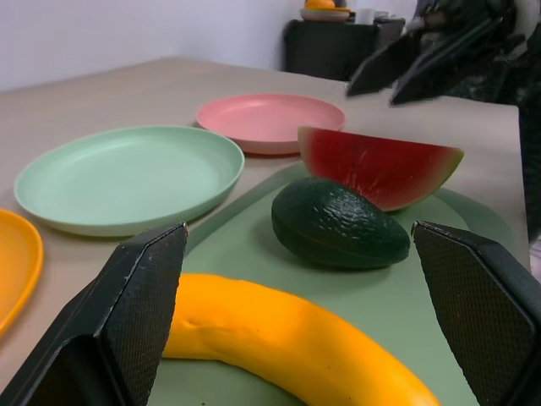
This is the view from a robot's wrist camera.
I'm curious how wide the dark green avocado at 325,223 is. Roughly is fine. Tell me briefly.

It's about 52 mm across.

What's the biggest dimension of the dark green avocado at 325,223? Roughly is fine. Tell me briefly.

It comes to about 90 mm.

